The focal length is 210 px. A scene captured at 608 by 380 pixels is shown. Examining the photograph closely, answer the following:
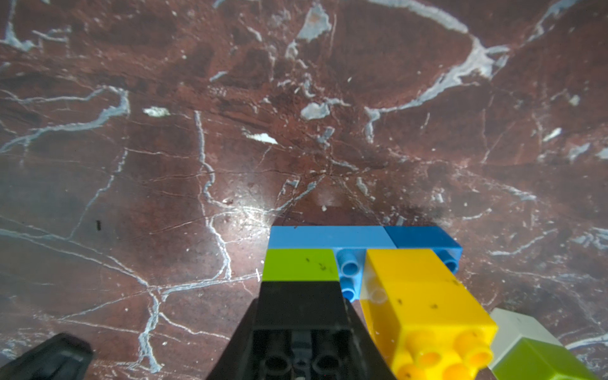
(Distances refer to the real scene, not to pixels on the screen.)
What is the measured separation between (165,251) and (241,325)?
0.253 feet

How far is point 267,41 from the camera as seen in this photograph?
0.293 feet

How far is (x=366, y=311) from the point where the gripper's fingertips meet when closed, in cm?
3.1

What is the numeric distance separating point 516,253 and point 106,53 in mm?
236

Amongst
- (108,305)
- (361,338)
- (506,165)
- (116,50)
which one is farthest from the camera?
(108,305)

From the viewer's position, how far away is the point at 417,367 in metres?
0.071

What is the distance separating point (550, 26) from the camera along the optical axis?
3.50 inches

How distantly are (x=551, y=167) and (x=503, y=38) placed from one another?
7.0cm

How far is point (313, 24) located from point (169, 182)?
0.319 ft

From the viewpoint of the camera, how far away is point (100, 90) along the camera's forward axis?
95 millimetres

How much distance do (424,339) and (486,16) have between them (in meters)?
0.119

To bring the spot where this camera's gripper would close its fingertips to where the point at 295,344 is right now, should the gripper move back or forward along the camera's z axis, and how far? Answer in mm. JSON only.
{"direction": "back", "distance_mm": 28}

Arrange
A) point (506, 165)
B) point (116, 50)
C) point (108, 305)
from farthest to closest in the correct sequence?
point (108, 305)
point (506, 165)
point (116, 50)

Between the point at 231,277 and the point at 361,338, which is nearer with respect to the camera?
the point at 361,338

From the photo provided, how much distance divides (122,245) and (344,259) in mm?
127

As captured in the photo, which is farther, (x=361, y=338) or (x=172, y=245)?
(x=172, y=245)

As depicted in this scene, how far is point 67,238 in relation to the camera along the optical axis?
12.2 centimetres

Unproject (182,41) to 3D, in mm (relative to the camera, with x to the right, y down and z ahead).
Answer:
(-49, -57, 89)

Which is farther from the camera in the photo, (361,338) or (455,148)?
(455,148)

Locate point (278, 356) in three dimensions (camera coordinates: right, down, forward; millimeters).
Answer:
(-6, 49, 66)

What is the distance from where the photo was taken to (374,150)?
0.106 meters

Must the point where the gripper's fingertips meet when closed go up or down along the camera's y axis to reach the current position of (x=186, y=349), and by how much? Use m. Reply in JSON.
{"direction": "down", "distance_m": 0.061}

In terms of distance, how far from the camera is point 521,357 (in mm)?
126

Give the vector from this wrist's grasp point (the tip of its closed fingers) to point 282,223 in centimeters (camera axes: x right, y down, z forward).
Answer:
(-1.0, -3.1, 2.5)

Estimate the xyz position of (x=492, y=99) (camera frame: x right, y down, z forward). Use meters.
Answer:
(0.090, -0.038, 0.099)

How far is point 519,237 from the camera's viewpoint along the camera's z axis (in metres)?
0.126

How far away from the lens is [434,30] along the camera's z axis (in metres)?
0.089
